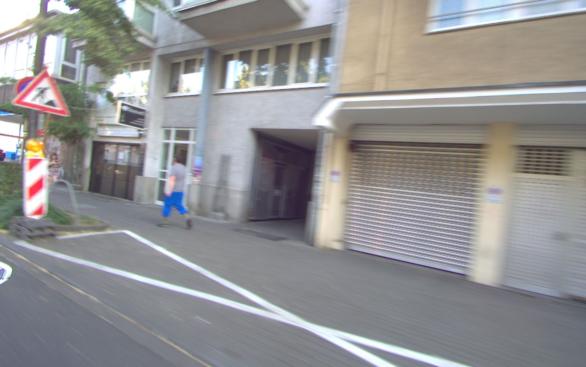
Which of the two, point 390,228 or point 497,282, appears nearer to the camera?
point 497,282

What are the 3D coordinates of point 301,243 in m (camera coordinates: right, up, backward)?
(0.17, -1.25, -7.60)

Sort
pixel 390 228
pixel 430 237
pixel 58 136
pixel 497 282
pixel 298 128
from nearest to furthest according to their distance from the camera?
1. pixel 497 282
2. pixel 430 237
3. pixel 390 228
4. pixel 298 128
5. pixel 58 136

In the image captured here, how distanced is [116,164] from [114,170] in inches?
11.1

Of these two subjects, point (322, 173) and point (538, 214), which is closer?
point (538, 214)

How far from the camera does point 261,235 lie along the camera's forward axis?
8.01 m

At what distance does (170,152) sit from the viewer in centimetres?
1137

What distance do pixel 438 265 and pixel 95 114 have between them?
14651 millimetres

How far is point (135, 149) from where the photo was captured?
1240cm

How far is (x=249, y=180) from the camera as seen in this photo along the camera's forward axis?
9712 millimetres

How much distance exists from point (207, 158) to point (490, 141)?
8.13 m

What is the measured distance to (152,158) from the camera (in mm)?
11507

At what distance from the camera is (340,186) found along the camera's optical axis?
7.30m

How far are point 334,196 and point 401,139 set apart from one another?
1.97 metres

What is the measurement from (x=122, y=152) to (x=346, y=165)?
1006 centimetres

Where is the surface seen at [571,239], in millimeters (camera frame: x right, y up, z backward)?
(4981, -818, -5405)

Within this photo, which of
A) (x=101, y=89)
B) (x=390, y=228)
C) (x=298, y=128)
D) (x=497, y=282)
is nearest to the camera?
(x=497, y=282)

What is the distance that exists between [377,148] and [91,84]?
13159 millimetres

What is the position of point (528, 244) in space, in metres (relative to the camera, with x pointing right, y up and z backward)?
(4.42, -0.96, -5.69)

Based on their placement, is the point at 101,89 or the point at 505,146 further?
the point at 101,89

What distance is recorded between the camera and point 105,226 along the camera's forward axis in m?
6.49

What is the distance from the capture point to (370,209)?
7287 mm

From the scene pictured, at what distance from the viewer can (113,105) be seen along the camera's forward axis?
12357 mm
